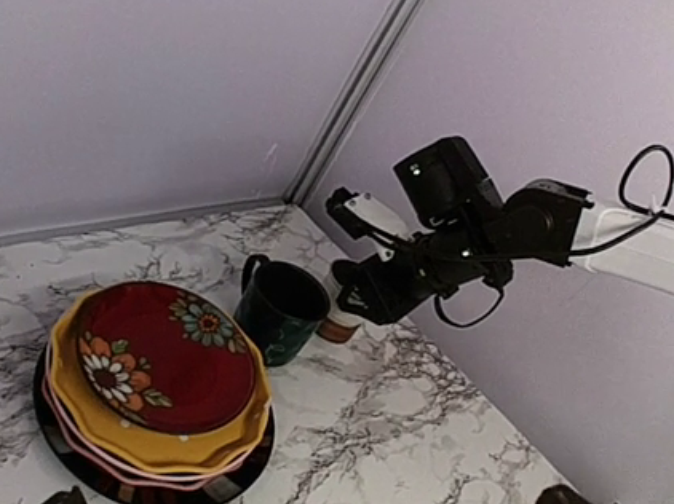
> Estimate depth: the red-patterned bowl at [163, 356]. No need to be exact.
about 45cm
> What's the red-patterned bowl at [163, 356]'s width? No need to be exact.
about 16cm
> Give me the depth of the mug at [288, 287]. No need to be exact.
about 61cm
